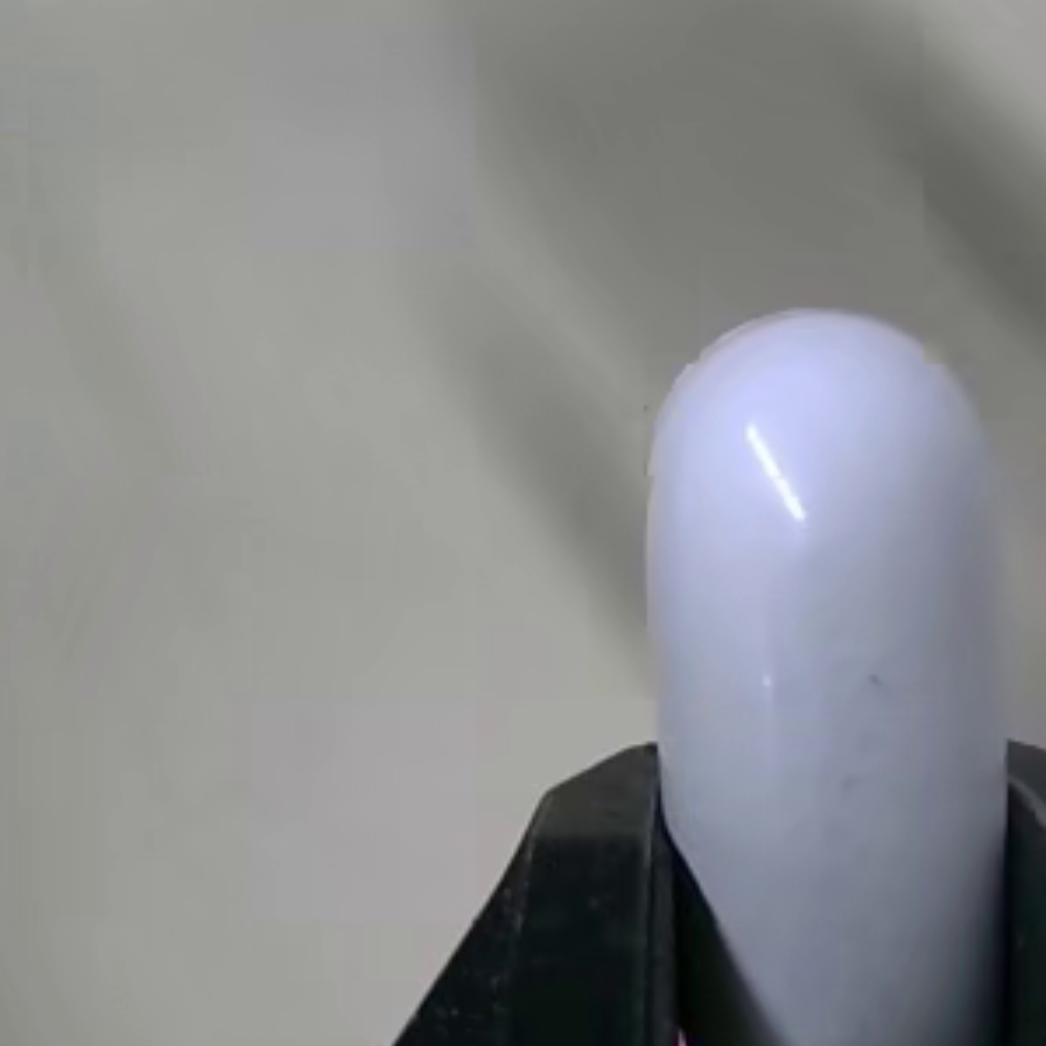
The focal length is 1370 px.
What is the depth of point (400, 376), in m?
0.243
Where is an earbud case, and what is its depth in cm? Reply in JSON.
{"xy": [830, 753], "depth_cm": 7.2}
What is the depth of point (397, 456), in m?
0.237
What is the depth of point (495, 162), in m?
0.257
